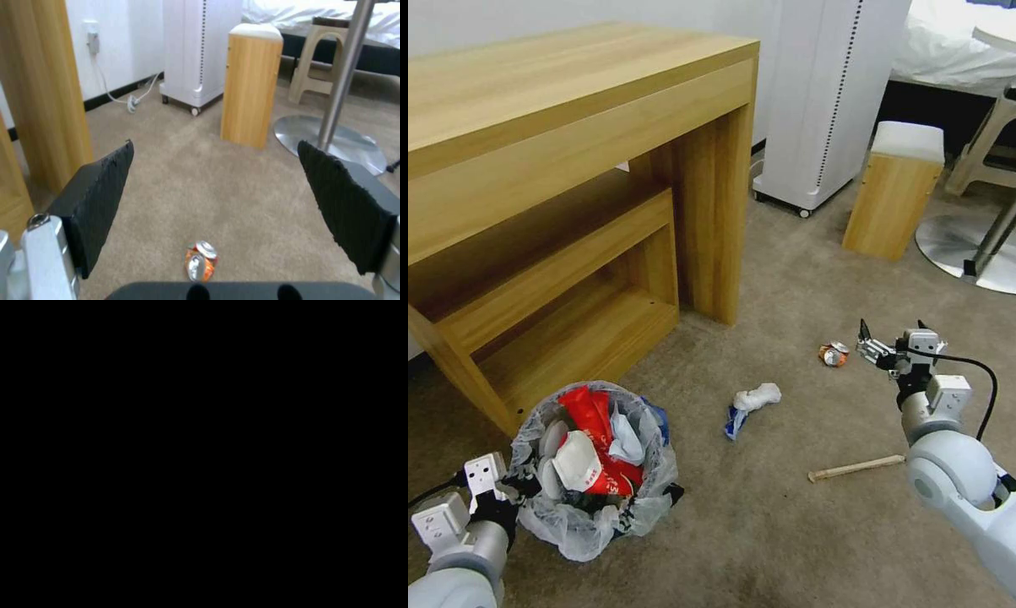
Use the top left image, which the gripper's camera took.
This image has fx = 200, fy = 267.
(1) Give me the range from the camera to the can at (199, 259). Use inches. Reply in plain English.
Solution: From the look of it, the can at (199, 259) is 20.7 inches from the camera.
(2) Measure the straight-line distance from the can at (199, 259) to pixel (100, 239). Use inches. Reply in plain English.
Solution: The distance from the can at (199, 259) to pixel (100, 239) is 18.8 inches.
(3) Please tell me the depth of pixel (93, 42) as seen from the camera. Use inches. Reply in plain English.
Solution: Pixel (93, 42) has a depth from the camera of 46.0 inches.
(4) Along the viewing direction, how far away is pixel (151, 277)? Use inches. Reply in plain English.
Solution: Along the camera's viewing axis, pixel (151, 277) is 20.6 inches out.
